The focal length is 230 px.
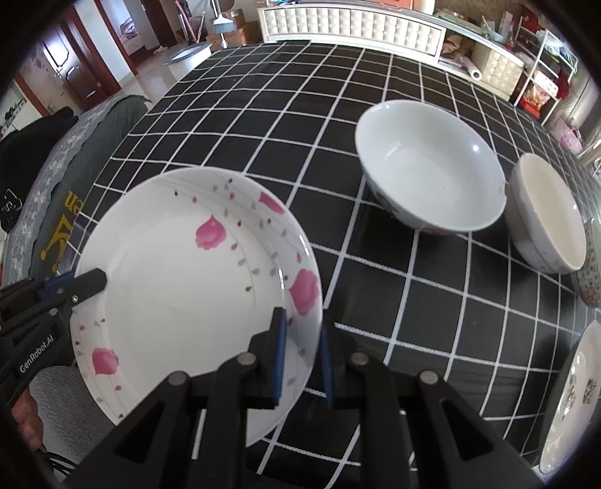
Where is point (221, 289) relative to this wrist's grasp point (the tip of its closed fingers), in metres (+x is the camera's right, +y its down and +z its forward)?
(-0.054, -0.014, 0.015)

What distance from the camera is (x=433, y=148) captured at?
0.152 metres

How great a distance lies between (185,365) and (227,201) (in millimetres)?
117

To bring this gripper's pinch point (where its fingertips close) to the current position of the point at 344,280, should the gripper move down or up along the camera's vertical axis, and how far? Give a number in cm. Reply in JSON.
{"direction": "up", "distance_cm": 1.9}

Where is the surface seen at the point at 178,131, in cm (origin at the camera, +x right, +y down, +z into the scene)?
(-15.5, -15.7, 23.0)

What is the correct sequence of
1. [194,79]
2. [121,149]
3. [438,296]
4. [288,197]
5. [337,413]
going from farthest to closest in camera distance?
1. [194,79]
2. [121,149]
3. [288,197]
4. [438,296]
5. [337,413]

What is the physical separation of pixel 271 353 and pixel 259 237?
0.262 feet

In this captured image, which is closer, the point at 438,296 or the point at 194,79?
the point at 438,296

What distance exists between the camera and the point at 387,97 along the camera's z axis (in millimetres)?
220

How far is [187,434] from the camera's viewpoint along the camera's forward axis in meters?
0.049

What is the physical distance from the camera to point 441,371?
0.125 m

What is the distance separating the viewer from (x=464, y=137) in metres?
0.132

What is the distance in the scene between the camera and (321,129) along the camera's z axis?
0.669 feet

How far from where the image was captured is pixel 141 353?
0.432 feet

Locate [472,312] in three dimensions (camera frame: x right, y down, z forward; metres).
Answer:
(0.131, 0.044, 0.136)

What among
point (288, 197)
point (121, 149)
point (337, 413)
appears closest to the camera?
point (337, 413)

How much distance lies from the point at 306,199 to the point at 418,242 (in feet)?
0.306

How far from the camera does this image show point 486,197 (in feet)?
0.390

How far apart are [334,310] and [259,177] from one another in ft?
0.410

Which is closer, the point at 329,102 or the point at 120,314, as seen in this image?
the point at 120,314

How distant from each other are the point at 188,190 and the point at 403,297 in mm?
171

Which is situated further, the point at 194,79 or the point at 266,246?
the point at 194,79

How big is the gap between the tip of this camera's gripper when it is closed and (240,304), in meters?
0.041

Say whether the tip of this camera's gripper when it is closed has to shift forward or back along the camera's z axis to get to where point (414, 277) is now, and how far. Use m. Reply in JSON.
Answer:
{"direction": "forward", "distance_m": 0.021}

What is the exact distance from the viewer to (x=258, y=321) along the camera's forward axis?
13.4cm

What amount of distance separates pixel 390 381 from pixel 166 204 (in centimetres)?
17.9

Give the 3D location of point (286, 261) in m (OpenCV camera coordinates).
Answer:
(-0.008, 0.004, 0.131)
